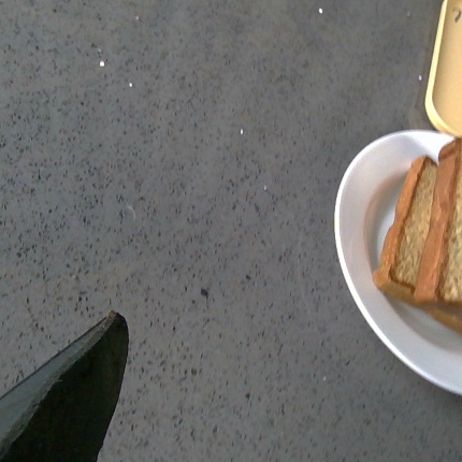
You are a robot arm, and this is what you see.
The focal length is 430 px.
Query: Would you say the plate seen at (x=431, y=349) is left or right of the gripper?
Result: The plate seen at (x=431, y=349)? right.
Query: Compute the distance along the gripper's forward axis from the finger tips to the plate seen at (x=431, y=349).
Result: Estimated 121 millimeters.
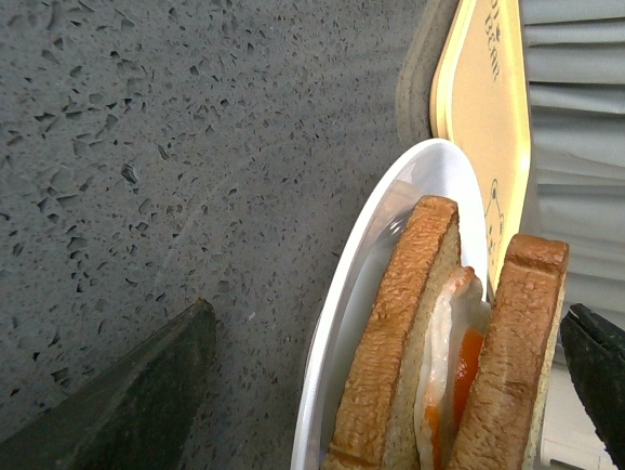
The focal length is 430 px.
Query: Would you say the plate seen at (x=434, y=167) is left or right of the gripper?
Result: The plate seen at (x=434, y=167)? right.
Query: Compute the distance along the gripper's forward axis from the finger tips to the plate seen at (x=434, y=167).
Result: Estimated 82 millimeters.
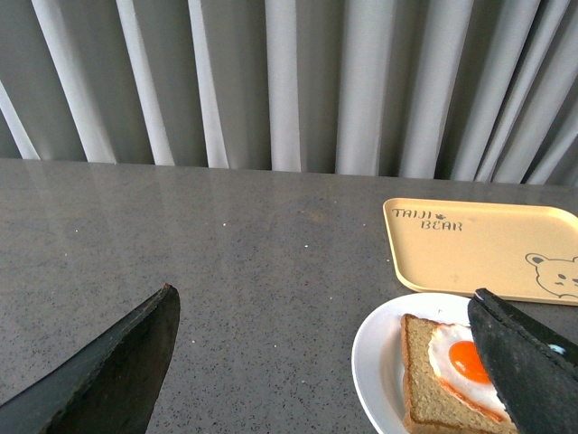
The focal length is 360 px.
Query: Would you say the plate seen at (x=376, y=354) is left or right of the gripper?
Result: The plate seen at (x=376, y=354)? right.
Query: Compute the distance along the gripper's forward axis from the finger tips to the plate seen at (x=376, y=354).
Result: Estimated 152 millimeters.
